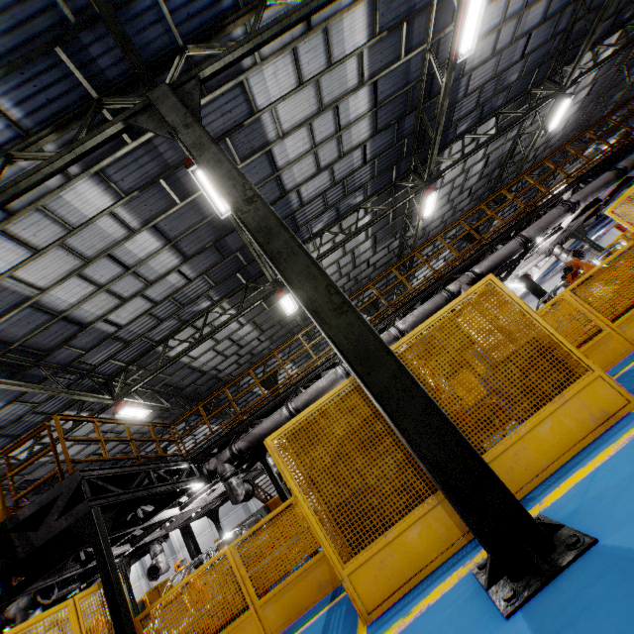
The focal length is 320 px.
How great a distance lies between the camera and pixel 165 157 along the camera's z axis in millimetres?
7594

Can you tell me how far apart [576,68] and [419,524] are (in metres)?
18.4

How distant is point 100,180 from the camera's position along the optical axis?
23.5 feet

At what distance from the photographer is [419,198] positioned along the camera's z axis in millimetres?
16078

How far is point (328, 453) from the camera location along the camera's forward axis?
4.26 metres

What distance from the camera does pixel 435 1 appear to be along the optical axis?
8359mm

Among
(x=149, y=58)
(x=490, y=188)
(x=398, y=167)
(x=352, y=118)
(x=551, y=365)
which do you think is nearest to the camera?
(x=551, y=365)

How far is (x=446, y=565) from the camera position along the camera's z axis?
3398 millimetres

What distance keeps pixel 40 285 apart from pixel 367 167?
36.0 ft

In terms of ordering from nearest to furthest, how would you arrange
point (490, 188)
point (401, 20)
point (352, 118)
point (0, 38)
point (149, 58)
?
point (0, 38) < point (149, 58) < point (401, 20) < point (352, 118) < point (490, 188)

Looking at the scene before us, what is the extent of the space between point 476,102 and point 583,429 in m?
14.0

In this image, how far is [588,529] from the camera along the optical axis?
2410 millimetres

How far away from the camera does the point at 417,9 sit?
843 cm

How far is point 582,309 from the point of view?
241 inches

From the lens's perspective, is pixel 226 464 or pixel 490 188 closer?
pixel 226 464

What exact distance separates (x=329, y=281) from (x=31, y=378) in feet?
39.2

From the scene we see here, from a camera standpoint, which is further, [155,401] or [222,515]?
[222,515]

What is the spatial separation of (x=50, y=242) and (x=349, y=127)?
29.0 ft

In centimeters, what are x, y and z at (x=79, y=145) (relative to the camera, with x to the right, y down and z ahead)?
(-418, -303, 558)

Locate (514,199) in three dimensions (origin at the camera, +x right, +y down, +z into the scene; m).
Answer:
(6.99, -4.15, 11.21)

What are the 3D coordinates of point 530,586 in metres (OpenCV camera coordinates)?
(1.52, 1.92, 2.26)

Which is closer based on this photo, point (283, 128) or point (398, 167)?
point (283, 128)

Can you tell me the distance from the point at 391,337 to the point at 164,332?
345 inches
